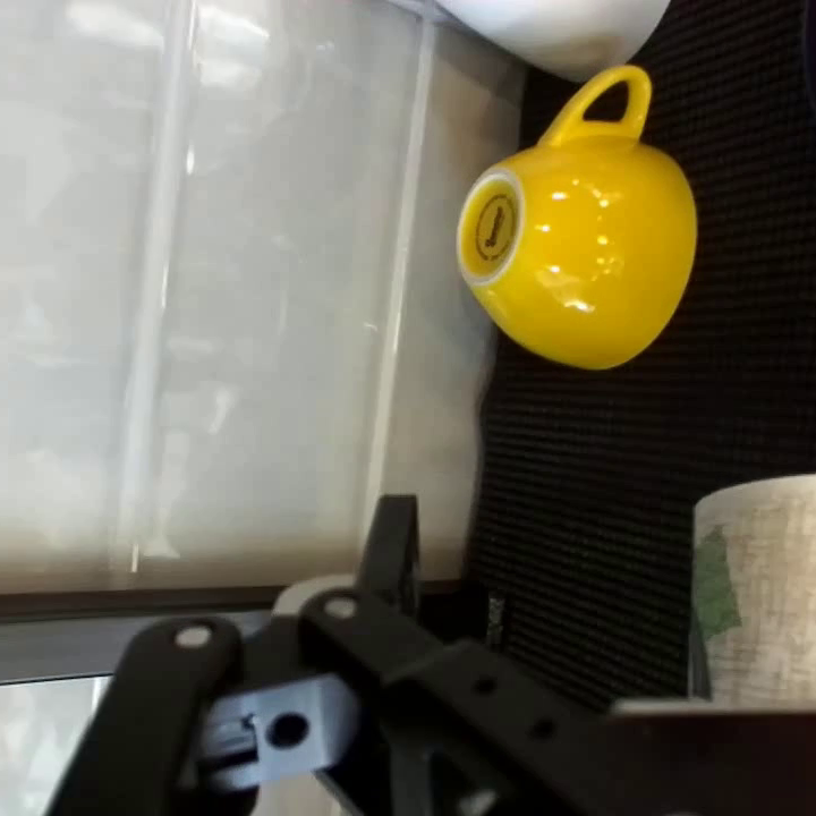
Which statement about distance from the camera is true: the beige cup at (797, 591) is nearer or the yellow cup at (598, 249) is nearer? the beige cup is nearer
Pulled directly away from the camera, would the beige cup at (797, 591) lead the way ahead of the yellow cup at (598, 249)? no
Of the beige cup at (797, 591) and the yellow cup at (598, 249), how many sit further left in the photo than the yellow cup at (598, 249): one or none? none
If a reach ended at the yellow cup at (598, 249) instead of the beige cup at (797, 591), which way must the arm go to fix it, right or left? right
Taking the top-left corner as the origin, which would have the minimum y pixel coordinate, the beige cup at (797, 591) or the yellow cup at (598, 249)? the yellow cup
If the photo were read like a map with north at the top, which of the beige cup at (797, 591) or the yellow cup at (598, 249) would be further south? the beige cup
